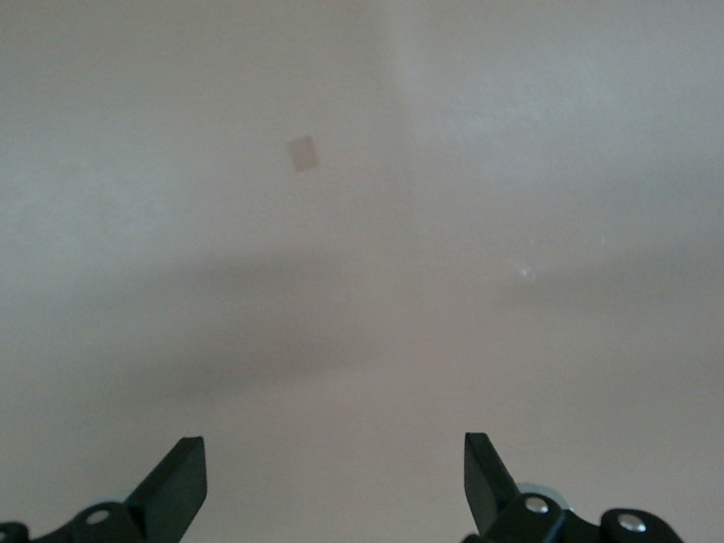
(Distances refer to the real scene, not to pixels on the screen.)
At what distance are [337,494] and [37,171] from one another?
0.448m

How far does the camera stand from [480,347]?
44.9cm

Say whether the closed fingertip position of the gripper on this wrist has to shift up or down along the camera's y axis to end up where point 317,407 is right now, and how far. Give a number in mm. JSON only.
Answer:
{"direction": "down", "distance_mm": 77}

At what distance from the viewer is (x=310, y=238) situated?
0.424m

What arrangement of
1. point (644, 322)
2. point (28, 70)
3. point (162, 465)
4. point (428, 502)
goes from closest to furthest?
point (162, 465) < point (28, 70) < point (644, 322) < point (428, 502)

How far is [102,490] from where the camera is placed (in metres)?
0.484

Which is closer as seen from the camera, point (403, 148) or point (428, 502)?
point (403, 148)

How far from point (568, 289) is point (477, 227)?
0.367 feet

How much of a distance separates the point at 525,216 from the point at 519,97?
108 millimetres

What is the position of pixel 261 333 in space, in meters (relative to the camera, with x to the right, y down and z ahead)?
(-0.105, 0.058, 0.445)

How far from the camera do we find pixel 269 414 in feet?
1.525

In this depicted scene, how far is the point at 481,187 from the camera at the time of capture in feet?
1.356

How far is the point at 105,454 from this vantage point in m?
0.475

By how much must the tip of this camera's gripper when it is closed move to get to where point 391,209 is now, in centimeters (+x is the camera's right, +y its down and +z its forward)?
(3.5, -12.6, 25.4)

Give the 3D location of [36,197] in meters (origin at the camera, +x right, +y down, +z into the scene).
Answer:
(-0.314, -0.075, 0.414)

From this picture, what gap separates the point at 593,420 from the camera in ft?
1.532

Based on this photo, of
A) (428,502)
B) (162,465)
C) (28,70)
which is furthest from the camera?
(428,502)

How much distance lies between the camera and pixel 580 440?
18.58 inches

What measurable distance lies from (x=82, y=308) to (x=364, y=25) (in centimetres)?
38.5

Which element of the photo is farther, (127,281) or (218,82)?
(127,281)

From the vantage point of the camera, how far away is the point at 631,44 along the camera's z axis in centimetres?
38.6

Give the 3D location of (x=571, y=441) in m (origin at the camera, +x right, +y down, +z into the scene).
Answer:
(0.224, 0.179, 0.472)

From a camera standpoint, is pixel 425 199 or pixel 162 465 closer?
pixel 162 465

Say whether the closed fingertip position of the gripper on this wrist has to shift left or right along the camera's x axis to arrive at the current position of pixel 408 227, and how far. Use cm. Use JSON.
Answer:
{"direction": "right", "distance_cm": 5.2}

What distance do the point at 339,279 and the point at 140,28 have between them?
0.285 m

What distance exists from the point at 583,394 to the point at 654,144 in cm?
25.7

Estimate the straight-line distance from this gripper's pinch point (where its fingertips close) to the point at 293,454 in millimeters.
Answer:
344
